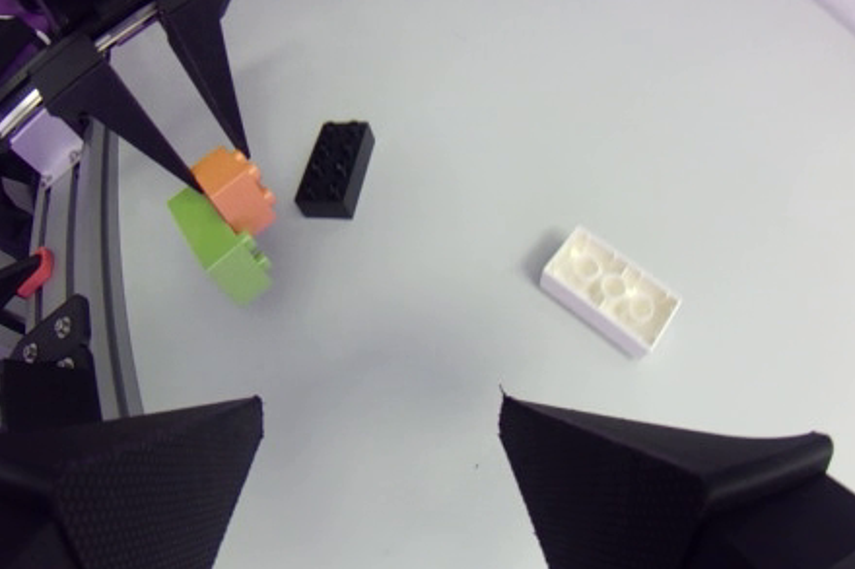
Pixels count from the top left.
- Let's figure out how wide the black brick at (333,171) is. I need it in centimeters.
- 4 cm
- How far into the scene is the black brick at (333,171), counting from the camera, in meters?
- 0.25 m
